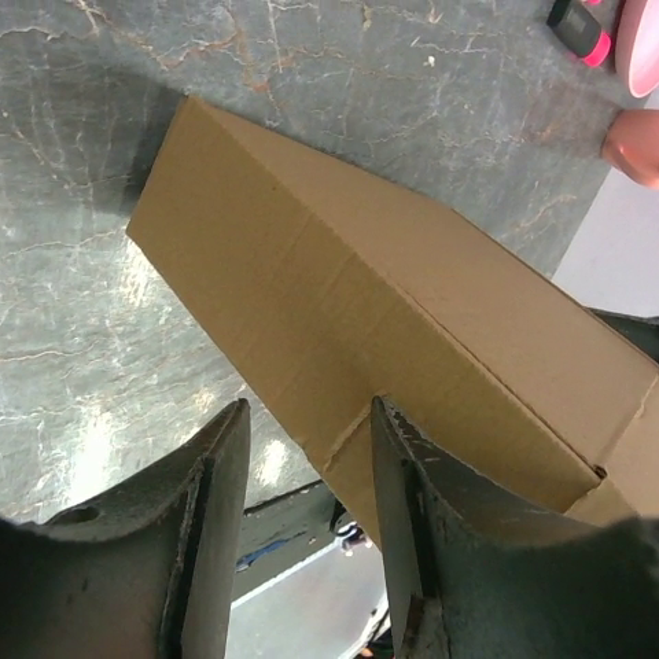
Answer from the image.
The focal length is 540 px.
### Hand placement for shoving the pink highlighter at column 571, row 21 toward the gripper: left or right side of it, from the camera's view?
right

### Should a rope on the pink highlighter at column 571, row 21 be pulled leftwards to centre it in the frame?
yes

